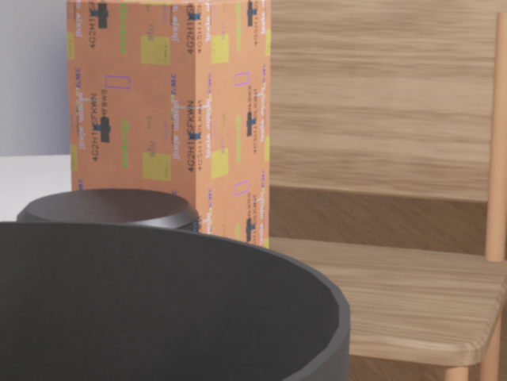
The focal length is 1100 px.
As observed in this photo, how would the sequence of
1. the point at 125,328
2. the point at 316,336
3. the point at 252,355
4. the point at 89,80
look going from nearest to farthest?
the point at 316,336 → the point at 252,355 → the point at 125,328 → the point at 89,80

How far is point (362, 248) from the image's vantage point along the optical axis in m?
1.686

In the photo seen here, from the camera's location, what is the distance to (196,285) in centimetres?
38.6

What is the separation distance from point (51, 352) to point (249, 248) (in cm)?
9.3

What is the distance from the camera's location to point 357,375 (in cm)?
242.6

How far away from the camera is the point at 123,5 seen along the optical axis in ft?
1.577

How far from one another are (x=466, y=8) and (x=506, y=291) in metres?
0.405

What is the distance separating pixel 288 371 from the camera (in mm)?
355

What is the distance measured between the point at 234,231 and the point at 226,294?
5.40 inches

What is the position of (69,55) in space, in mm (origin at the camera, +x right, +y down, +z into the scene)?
(-83, -61, 500)

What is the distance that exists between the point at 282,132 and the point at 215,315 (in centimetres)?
132.4

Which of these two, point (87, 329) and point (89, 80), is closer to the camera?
point (87, 329)

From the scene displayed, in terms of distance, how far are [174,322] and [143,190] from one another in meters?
0.099

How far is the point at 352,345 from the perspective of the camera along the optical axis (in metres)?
1.301

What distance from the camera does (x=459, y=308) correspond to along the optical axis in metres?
1.401

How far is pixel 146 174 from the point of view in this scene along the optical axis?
491mm

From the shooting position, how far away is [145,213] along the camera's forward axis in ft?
1.429

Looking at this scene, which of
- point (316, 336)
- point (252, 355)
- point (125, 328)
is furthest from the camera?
point (125, 328)

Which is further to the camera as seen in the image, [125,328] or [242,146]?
[242,146]

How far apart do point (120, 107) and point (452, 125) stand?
3.863ft

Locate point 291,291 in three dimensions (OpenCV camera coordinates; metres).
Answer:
(0.012, 0.032, 0.350)

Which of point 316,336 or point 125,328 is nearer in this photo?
point 316,336

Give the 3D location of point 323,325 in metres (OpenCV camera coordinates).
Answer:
(0.021, 0.040, 0.327)
